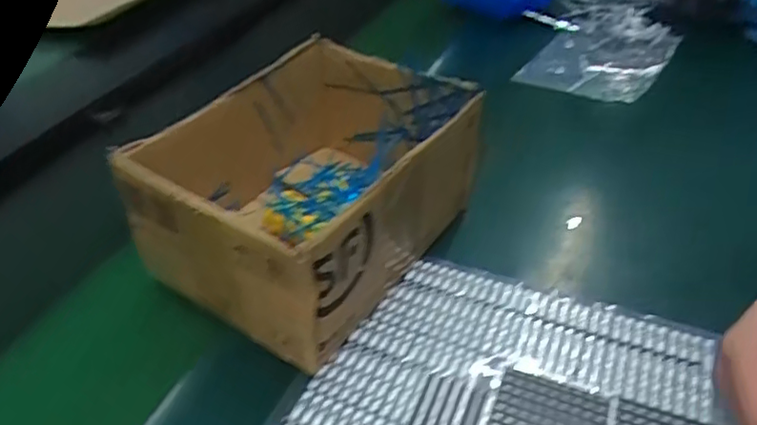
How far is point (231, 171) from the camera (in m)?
0.36
